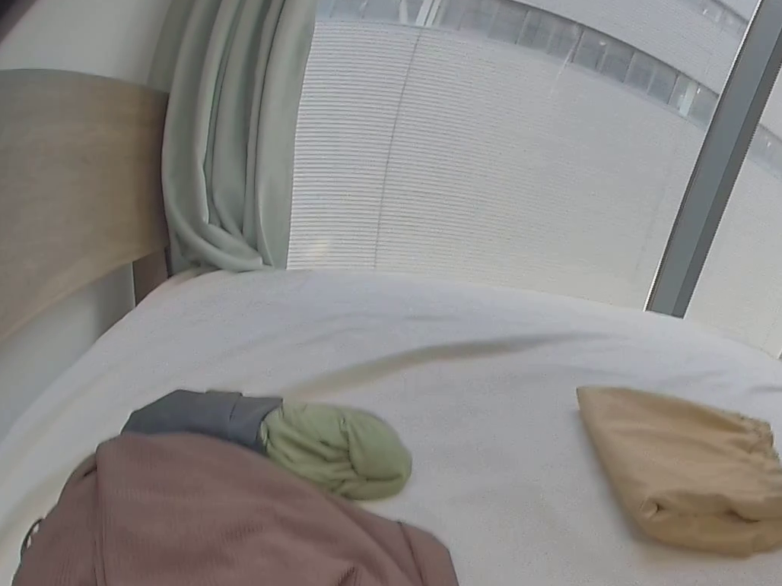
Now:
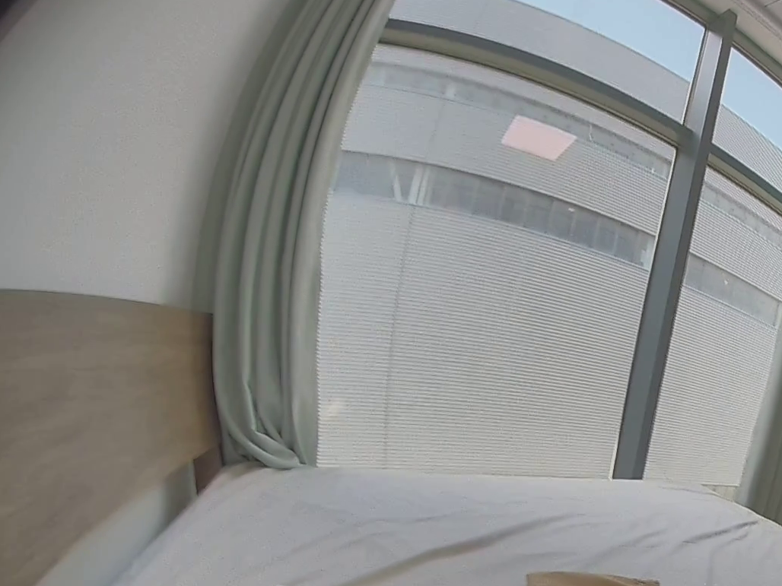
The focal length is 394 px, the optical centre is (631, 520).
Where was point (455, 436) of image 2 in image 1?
[463, 237]
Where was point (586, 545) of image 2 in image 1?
[642, 369]
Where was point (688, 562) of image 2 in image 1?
[766, 412]
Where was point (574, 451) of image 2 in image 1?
[607, 274]
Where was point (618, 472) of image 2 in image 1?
[655, 307]
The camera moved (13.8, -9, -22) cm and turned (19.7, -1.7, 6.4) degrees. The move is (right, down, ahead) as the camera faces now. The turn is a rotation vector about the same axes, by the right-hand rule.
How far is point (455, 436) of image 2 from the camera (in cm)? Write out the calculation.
In image 1: (463, 237)
Lens distortion: too large to triangulate
Estimated depth: about 142.4 cm
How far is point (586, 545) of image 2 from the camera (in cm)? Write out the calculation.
In image 1: (642, 369)
Lens distortion: small
Corrected for the turn = (642, 369) rotated by (-19.7, 1.7, -6.4) degrees = (644, 510)
Shift in x = 644 - 586 = 58 px
Pixels from centre = 644 - 631 = 13 px
Depth = (focal length * move right - pixels from centre * move ahead) / shift = (394 * 13.8 - 13 * (-22)) / 58 = (5437.2 - (-286)) / 58 = 5723.2 / 58 = 98.7 cm
